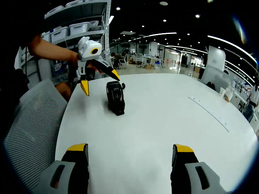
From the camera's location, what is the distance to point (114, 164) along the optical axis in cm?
13.2

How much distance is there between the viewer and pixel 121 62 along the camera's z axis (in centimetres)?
359.0

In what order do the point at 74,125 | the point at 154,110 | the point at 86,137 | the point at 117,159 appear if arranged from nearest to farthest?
1. the point at 117,159
2. the point at 86,137
3. the point at 74,125
4. the point at 154,110

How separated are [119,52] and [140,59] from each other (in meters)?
1.647

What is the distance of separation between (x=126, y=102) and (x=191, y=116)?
0.247 meters

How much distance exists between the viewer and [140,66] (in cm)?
419.4

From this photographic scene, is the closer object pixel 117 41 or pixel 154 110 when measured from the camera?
pixel 154 110

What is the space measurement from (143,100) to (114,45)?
5797mm

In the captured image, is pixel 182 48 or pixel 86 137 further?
pixel 182 48

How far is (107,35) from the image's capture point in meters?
0.724

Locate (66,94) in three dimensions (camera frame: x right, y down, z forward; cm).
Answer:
(-74.0, -9.3, 77.8)

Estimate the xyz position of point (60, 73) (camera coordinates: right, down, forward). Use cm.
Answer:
(-180.3, -77.0, 155.2)

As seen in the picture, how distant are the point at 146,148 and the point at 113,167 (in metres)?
0.080

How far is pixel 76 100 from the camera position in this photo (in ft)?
1.084

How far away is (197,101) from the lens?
1.127ft

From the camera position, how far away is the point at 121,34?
3719 mm

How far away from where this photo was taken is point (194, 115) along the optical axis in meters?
0.253
